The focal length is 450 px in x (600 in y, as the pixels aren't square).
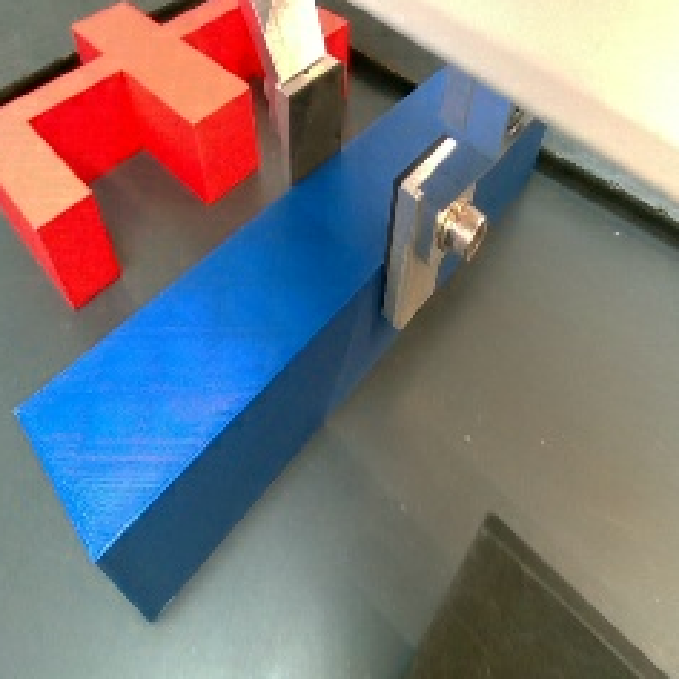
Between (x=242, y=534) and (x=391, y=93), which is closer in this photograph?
(x=242, y=534)

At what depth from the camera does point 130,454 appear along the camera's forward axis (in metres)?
0.093

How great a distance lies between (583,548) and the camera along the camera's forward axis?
127mm

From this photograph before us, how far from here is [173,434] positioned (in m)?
0.096

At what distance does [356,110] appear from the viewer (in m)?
0.234

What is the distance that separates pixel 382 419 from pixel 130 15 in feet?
0.646

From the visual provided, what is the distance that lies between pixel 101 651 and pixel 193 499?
4.3 centimetres

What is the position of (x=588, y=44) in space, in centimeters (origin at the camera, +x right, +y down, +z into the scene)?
(2.7, -2.4, 5.0)

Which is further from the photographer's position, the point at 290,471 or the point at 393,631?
the point at 290,471

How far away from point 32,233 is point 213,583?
0.110m

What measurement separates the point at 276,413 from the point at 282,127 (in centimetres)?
6.3

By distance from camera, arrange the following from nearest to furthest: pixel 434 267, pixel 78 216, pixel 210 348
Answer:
pixel 210 348 → pixel 434 267 → pixel 78 216

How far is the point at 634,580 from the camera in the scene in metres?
0.123

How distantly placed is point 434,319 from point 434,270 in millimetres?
39

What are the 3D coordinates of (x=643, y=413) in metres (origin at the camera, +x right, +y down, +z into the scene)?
(0.099, 0.018, 0.149)

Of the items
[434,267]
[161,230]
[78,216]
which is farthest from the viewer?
[161,230]

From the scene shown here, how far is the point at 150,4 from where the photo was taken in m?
0.272

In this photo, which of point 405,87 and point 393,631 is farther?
point 405,87

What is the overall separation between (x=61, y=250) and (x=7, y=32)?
14.6cm

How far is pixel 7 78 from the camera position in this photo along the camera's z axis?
22.8 cm

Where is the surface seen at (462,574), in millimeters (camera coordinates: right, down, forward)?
(25, 36, 93)

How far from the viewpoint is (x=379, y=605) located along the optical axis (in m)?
0.118

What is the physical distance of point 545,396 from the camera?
0.496ft
